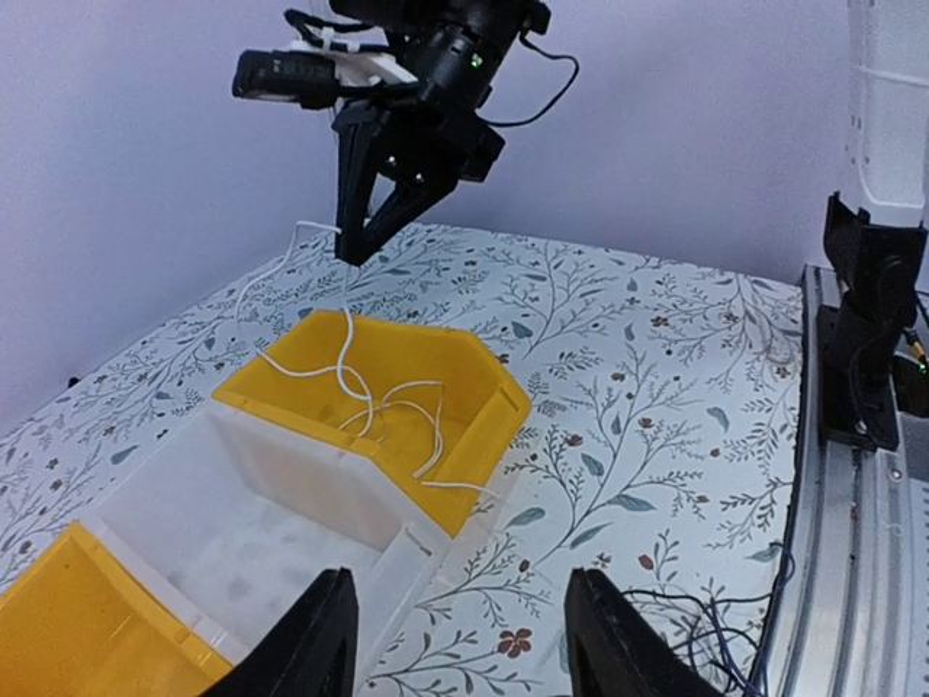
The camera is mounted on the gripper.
Relative to the gripper, is the yellow plastic bin at (82, 630) on the right or the left in this photo? left
From the translucent white plastic bin at (243, 507), is the gripper toward the left or right edge of the image? right
Would getting the yellow plastic bin at (82, 630) to the translucent white plastic bin at (243, 507) involve moving it closer to the camera or farther from the camera? farther
down or up in the image to bring the gripper closer to the yellow plastic bin at (82, 630)? down
Which way in the image, up or down, should the robot move the translucent white plastic bin at (243, 507) to put it at the yellow plastic bin at (82, 630)? down
